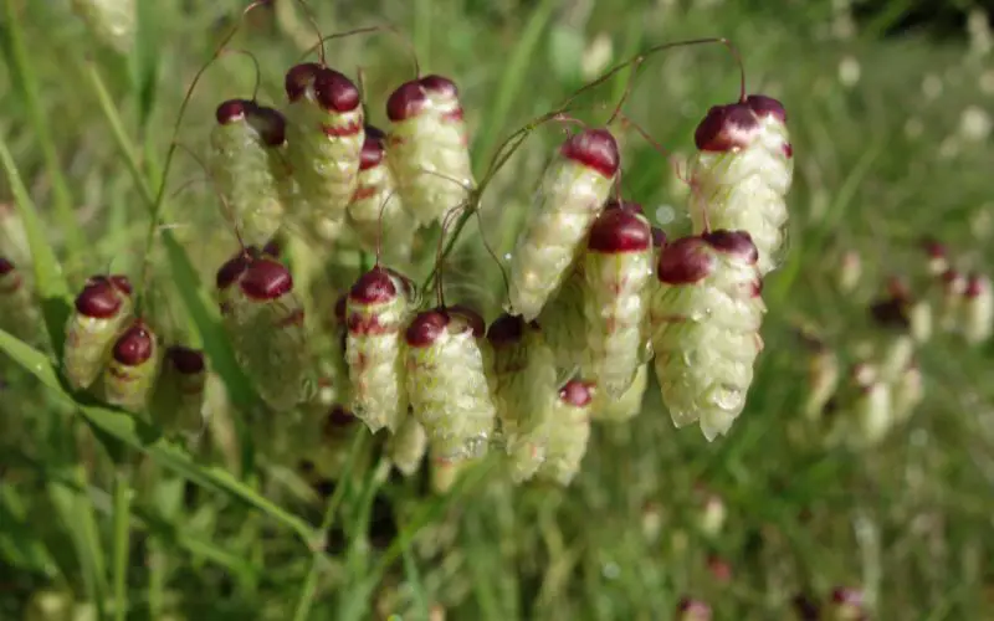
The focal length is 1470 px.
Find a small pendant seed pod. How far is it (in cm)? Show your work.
Position in the image: (706, 328)
Opposite edges: (706, 437), (716, 231)
Span in pixels = √((716 − 706)² + (437 − 231)²) = 206 px
Physical span ≈ 1.6 cm
Distance from the camera = focal length × physical span / span in pixels = 1470 × 1.6 / 206 = 11.4 cm
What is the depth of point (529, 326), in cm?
12.6
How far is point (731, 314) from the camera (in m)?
0.113
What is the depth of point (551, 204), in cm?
11.4
